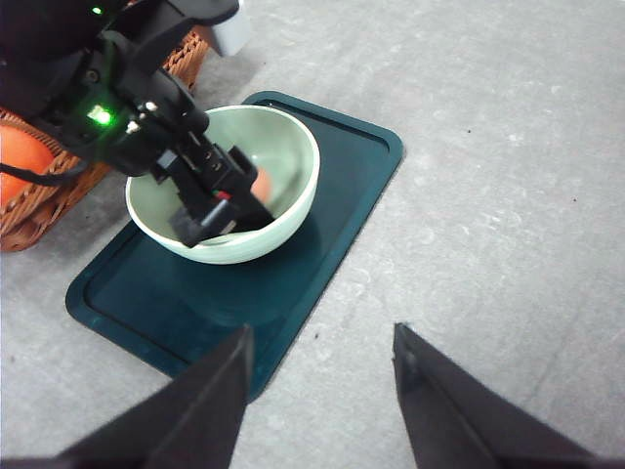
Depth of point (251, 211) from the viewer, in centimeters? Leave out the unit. 29.1
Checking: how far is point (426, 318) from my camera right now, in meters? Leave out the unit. 0.309
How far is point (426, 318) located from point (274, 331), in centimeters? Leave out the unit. 10.6
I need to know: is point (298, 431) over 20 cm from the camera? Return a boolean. true
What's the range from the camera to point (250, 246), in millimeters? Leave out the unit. 276
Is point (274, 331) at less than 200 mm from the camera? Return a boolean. false
